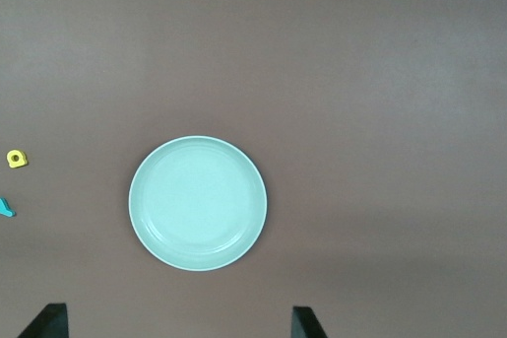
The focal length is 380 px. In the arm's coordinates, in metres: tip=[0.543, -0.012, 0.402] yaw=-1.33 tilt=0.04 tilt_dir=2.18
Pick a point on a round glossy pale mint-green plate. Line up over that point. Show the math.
Round glossy pale mint-green plate: at (198, 194)
Where the gripper would land: (208, 181)
Error right in the image ≈ -0.015 m
Error up in the image ≈ -0.020 m
Image right, in the arm's axes = (cos(yaw), sin(yaw)) = (cos(-1.33), sin(-1.33)) = (0.238, -0.971)
Image up, in the arm's axes = (-sin(yaw), cos(yaw)) = (0.971, 0.238)
Move = error right × image right + error up × image up = -0.015 × (0.238, -0.971) + (-0.020) × (0.971, 0.238) = (-0.023, 0.010) m
Goal = tip + move = (0.543, -0.012) + (-0.023, 0.010) = (0.520, -0.002) m
Length of the move = √((-0.023)² + 0.010²) = 0.025 m
Lined up before the move (within 0.02 m)? 0.025 ≥ 0.02, so no
